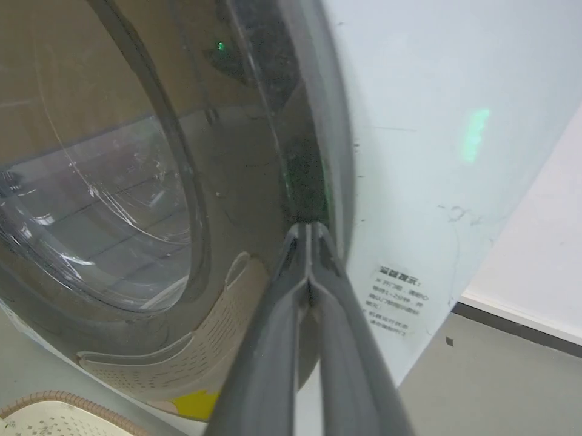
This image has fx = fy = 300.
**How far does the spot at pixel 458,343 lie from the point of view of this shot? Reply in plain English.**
The spot at pixel 458,343 sits 71.9 centimetres from the camera.

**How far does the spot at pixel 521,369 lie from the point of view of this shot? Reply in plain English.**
The spot at pixel 521,369 sits 67.6 centimetres from the camera.

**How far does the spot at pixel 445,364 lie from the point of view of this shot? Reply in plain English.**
The spot at pixel 445,364 sits 66.8 centimetres from the camera.

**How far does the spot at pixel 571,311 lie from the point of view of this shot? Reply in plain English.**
The spot at pixel 571,311 sits 66.8 centimetres from the camera.

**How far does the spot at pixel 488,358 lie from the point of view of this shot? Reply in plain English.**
The spot at pixel 488,358 sits 69.3 centimetres from the camera.

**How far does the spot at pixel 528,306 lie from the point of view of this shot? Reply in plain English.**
The spot at pixel 528,306 sits 69.5 centimetres from the camera.

